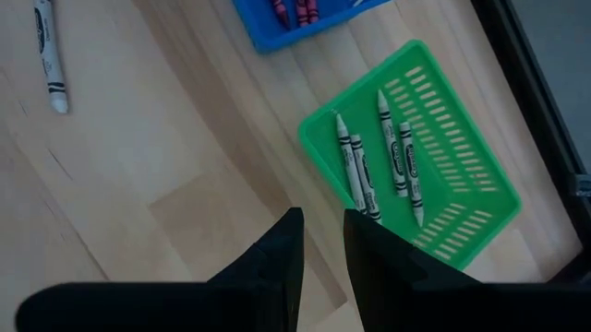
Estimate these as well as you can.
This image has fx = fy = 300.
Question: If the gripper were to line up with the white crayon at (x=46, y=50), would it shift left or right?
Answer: Left.

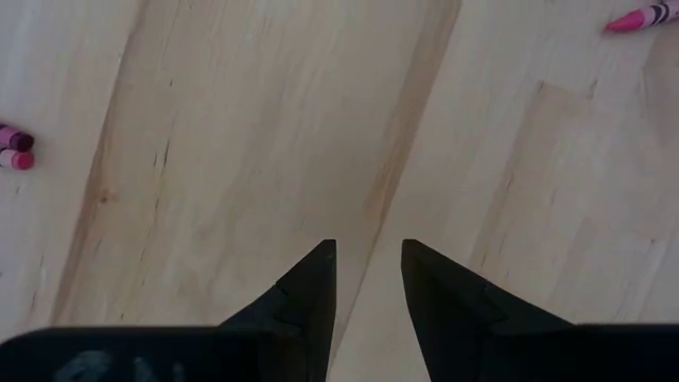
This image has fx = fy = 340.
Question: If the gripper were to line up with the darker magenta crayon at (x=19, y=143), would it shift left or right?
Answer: Left.

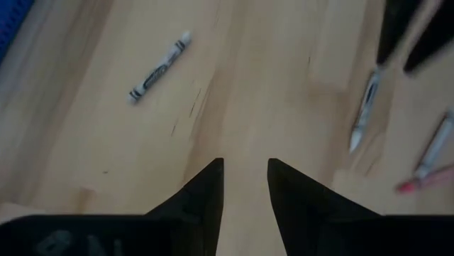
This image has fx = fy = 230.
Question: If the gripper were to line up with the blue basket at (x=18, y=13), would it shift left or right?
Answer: Left.

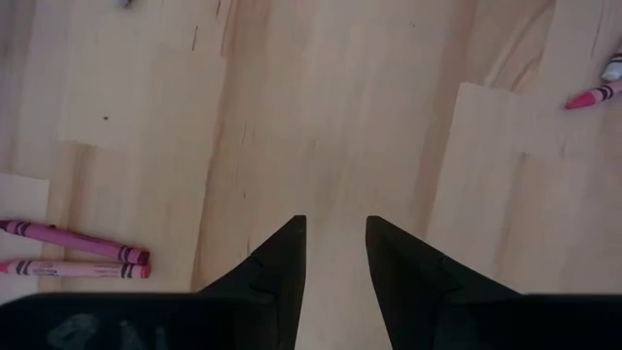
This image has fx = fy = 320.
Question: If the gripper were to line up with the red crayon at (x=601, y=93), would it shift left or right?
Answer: Right.

